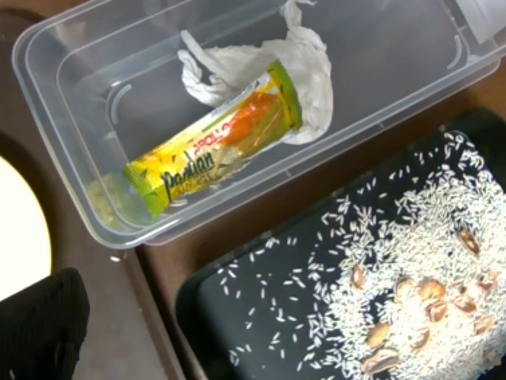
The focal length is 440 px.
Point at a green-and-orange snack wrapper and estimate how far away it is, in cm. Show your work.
Location: (247, 125)
Endpoints: (141, 196), (294, 90)
Apparent size = √((294 − 141)² + (196 − 90)²) = 186 px
Physical size ≈ 13.1 cm
Depth = focal length × physical size / apparent size = 440 × 13.1 / 186 = 31.0 cm
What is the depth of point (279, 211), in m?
0.336
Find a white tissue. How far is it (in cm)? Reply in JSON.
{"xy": [235, 62], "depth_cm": 31.7}
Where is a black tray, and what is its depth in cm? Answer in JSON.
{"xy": [208, 324], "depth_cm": 31.4}
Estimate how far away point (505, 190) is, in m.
0.351
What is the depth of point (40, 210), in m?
0.297
